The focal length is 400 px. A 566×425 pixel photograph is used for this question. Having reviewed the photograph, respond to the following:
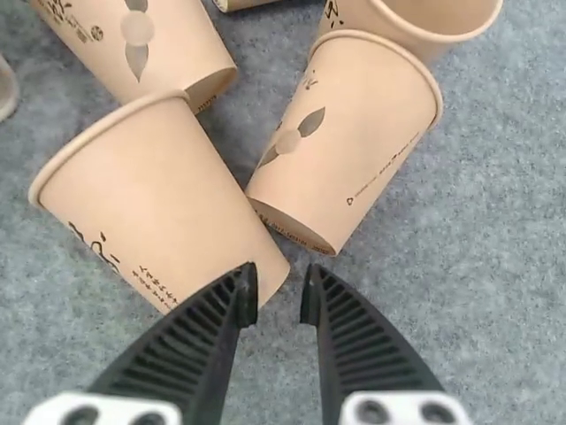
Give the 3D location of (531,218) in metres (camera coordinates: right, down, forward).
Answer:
(0.157, 0.003, 0.264)

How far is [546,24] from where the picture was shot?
30.8 cm

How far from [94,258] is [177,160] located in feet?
0.258

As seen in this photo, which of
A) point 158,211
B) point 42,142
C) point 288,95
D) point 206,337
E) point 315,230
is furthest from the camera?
point 288,95

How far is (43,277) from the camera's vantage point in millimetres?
182

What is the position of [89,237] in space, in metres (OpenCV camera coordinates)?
(-0.074, 0.009, 0.146)

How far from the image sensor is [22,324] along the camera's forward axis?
0.575 ft

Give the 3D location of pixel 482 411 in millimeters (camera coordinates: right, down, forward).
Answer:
(108, 112, 226)

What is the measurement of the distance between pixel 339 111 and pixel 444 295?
13.2cm

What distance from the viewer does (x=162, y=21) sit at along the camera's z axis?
0.161 metres

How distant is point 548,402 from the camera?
9.41 inches

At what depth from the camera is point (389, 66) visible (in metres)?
0.171

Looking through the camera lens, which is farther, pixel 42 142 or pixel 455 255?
pixel 455 255

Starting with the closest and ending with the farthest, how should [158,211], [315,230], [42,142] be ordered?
[158,211], [315,230], [42,142]

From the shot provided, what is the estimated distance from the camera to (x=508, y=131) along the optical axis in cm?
27.4

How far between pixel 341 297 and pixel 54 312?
140 millimetres

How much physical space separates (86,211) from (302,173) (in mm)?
83

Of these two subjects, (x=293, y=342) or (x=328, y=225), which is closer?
(x=328, y=225)

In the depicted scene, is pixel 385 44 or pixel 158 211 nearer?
pixel 158 211

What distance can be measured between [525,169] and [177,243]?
240 millimetres

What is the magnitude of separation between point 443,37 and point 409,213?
0.105 meters

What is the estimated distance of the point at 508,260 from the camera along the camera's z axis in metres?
0.252

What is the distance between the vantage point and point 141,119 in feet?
0.452
